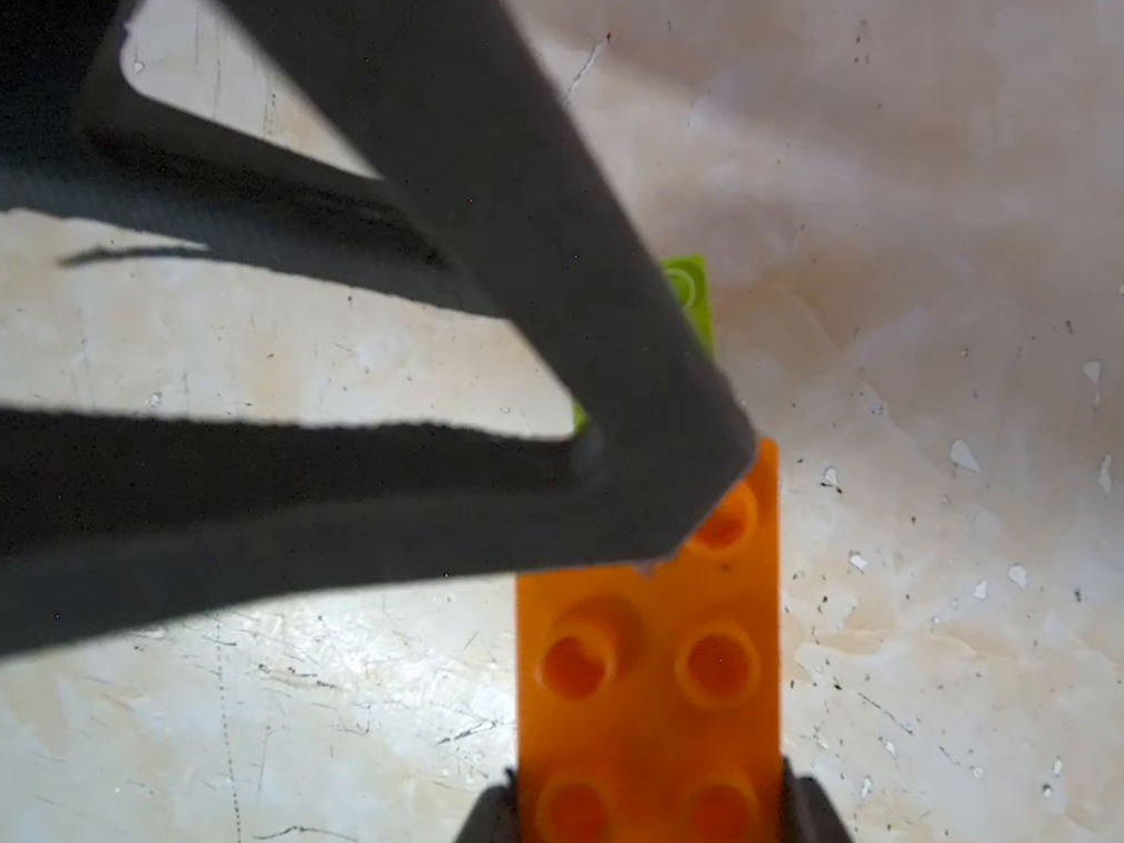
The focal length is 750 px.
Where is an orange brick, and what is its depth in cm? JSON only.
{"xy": [649, 649], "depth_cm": 9.0}
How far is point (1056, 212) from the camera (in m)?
0.216
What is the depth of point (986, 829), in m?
0.217
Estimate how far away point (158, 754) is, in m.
0.218
